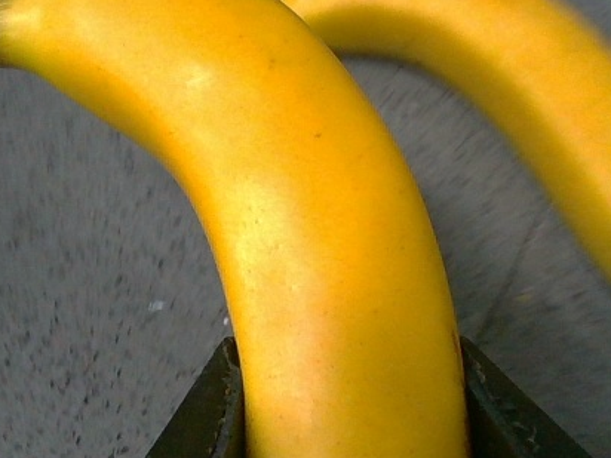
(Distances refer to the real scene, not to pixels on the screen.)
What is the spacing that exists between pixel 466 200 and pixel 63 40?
0.477 ft

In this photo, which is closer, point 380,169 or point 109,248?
point 380,169

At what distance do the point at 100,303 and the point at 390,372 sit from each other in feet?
0.475

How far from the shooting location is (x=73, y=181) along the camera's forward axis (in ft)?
0.725

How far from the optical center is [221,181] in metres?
0.084

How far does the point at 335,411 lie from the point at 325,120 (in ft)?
0.129

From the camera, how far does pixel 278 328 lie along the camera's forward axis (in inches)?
3.07

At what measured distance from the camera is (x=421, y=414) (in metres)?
0.075

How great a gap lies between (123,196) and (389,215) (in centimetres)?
15.6

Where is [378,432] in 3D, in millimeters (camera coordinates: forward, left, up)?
(73, -9, -25)

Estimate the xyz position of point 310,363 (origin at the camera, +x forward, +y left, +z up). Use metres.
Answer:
(0.076, -0.001, -0.017)

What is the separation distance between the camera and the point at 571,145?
0.176 meters

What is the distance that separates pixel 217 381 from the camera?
0.083 m

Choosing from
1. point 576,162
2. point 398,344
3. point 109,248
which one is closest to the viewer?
point 398,344

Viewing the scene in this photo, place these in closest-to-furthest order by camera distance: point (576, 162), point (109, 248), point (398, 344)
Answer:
1. point (398, 344)
2. point (576, 162)
3. point (109, 248)

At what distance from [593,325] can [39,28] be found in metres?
0.168

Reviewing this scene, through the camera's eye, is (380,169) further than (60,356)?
No

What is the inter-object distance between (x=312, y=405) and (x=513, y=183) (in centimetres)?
15.3

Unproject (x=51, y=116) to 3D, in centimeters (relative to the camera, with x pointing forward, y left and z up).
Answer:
(23.8, 10.5, 4.7)

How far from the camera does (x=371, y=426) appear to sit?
0.240 feet

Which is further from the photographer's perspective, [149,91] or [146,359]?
[146,359]

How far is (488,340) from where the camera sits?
18.1 centimetres

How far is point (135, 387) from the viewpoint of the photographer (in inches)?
7.15
